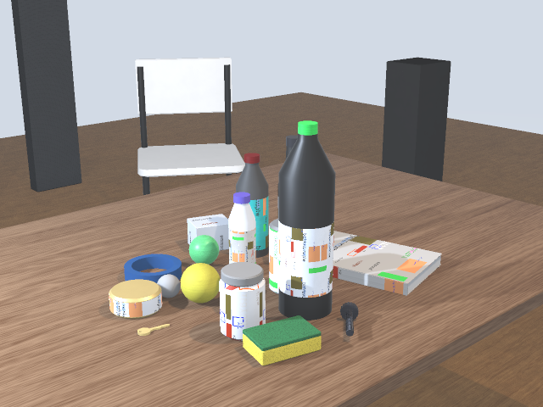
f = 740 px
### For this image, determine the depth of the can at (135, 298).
~1173 millimeters

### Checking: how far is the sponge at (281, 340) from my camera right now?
~1054 millimeters

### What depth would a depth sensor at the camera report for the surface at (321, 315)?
~1184 millimeters

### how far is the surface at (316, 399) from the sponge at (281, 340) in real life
~118 millimeters

